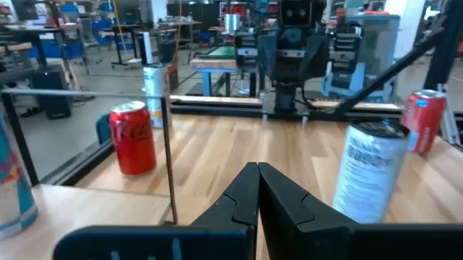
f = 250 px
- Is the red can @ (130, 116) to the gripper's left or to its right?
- I'd say left.
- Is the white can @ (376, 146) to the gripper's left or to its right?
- I'd say right.
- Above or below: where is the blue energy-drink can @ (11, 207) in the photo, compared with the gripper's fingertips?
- The blue energy-drink can @ (11, 207) appears below the gripper's fingertips in the photo.
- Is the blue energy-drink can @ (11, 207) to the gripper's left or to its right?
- I'd say left.
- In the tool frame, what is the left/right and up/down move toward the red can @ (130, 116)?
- The in-plane displacement from the gripper axis to the red can @ (130, 116) amounts to 18.2 cm left and 5.9 cm down.
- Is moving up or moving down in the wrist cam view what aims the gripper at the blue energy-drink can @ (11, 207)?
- Down in the wrist-cam view.
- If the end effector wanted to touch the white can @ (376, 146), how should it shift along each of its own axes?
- Go 12.1 cm right, 3.8 cm down and 11.8 cm forward.
